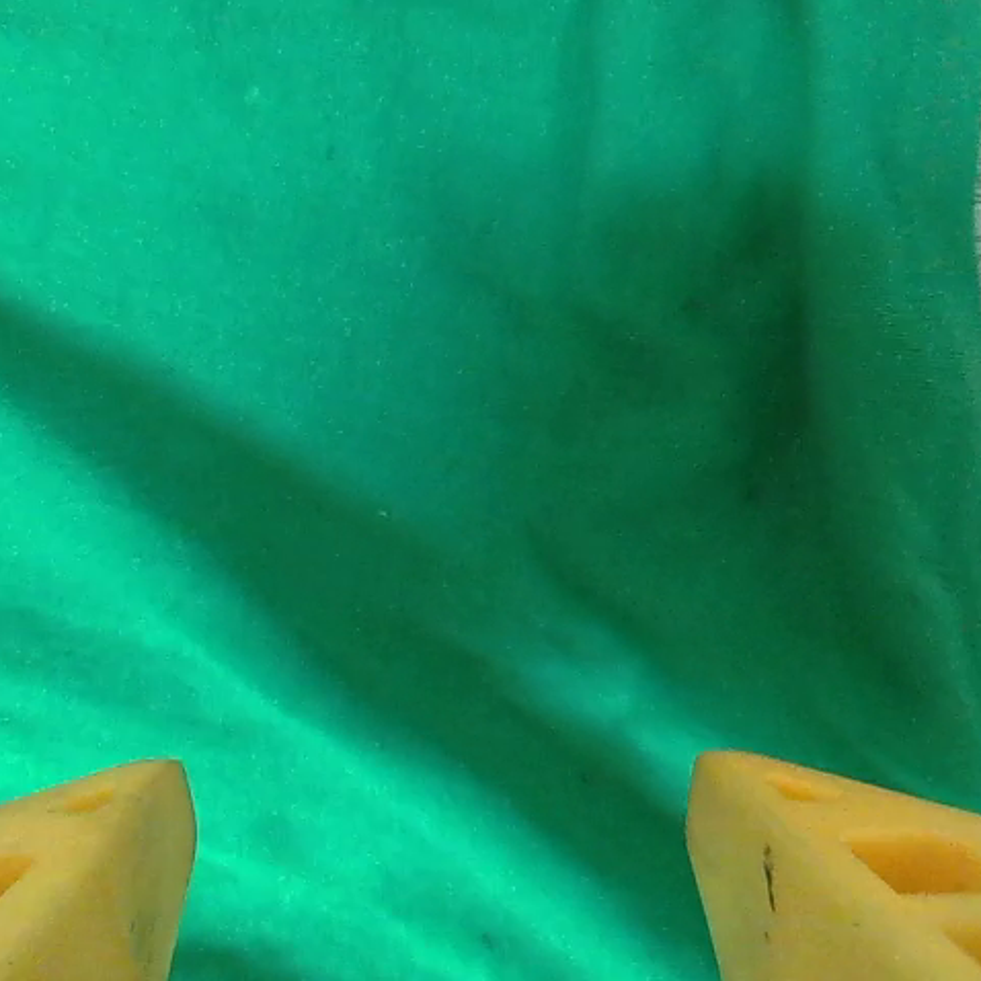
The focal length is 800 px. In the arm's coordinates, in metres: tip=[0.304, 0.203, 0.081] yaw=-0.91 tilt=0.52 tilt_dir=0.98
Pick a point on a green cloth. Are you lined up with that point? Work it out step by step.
Green cloth: at (432, 417)
Spot straight below the gripper: (497, 686)
Error right in the picture ≈ -0.012 m
Error up in the picture ≈ 0.053 m
Picture right, in the arm's axes = (cos(yaw), sin(yaw)) = (cos(-0.91), sin(-0.91)) = (0.614, -0.790)
Picture up, in the arm's axes = (-sin(yaw), cos(yaw)) = (0.790, 0.614)
Move = error right × picture right + error up × picture up = -0.012 × (0.614, -0.790) + 0.053 × (0.790, 0.614) = (0.035, 0.042) m
Target = tip + move = (0.304, 0.203) + (0.035, 0.042) = (0.339, 0.245) m
Length of the move = √(0.035² + 0.042²) = 0.055 m
Lined up (within 0.02 m)? 0.055 ≥ 0.02, so no
